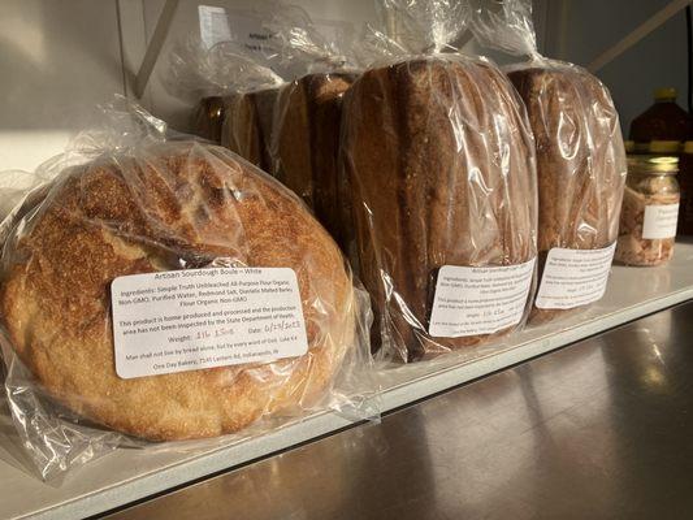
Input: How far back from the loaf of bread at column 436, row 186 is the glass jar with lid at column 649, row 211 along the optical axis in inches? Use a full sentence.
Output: The depth gap between the loaf of bread at column 436, row 186 and the farther glass jar with lid at column 649, row 211 is 11.5 inches.
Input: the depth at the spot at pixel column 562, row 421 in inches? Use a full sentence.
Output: From the viewpoint of this photo, the spot at pixel column 562, row 421 is 28.2 inches away.
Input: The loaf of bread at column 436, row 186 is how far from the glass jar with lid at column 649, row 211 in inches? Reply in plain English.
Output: Straight-line distance, the glass jar with lid at column 649, row 211 to the loaf of bread at column 436, row 186: 15.7 inches.
